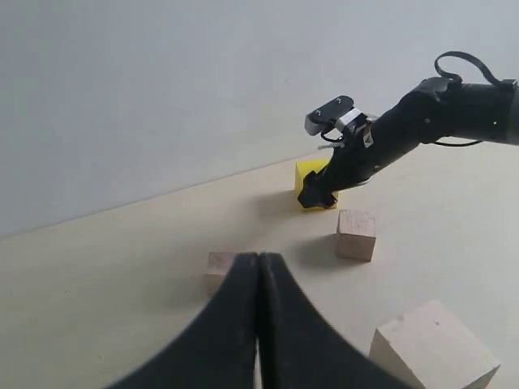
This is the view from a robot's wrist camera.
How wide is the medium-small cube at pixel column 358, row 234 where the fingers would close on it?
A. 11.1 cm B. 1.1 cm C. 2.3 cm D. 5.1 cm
D.
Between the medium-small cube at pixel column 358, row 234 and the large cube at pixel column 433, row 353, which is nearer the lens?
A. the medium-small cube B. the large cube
B.
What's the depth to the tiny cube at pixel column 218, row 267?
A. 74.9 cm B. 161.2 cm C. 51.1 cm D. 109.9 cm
C.
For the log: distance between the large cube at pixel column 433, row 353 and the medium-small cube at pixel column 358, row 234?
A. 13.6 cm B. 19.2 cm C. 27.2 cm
B.
